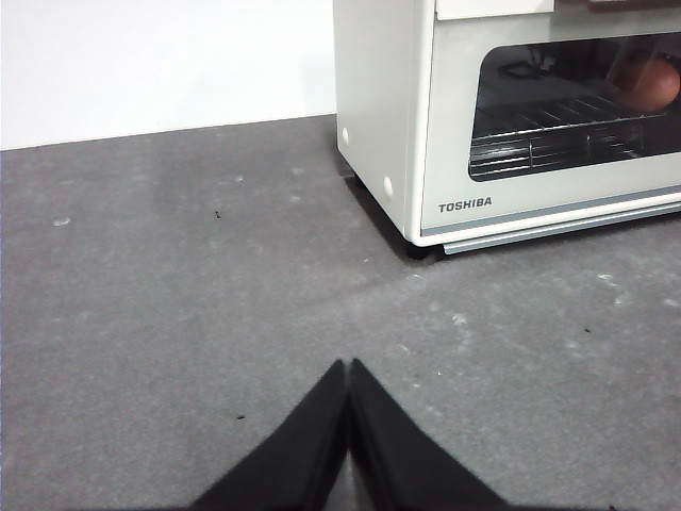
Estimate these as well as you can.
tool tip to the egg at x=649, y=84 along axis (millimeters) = 256
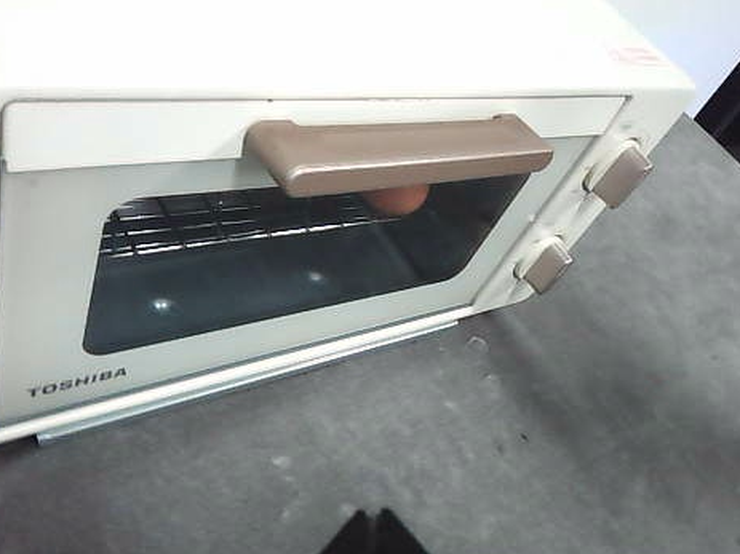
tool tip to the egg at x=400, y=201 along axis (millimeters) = 241
